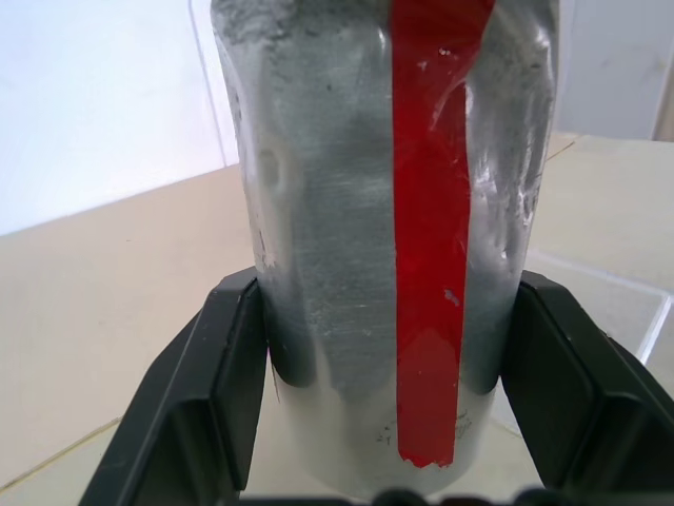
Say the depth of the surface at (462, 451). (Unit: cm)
approx. 8.3 centimetres
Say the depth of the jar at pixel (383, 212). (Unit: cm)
approx. 6.1 centimetres
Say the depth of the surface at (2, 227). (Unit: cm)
approx. 46.3 centimetres
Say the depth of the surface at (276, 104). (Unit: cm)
approx. 6.0 centimetres
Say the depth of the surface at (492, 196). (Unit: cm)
approx. 6.3 centimetres
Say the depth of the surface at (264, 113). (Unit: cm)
approx. 6.1 centimetres
